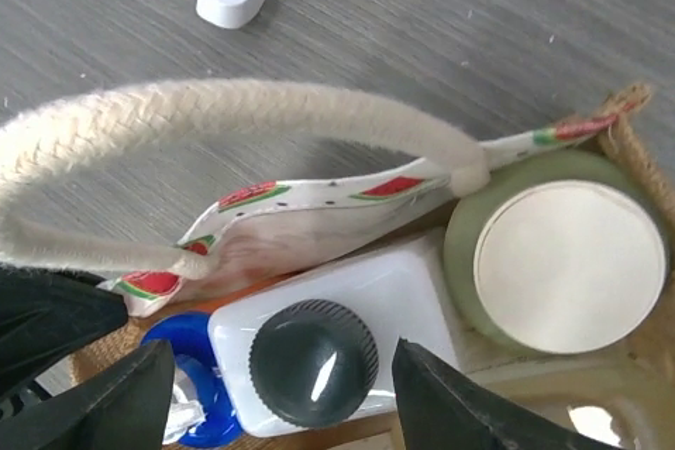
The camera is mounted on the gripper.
gripper advance needed to reach the white bottle near <389, 295>: 0.017 metres
the jar near <570, 260> forward separation from the fingertips along the gripper's pointing direction: 0.017 metres
hand lateral shift for the white bottle near <389, 295>: 0.031 metres right
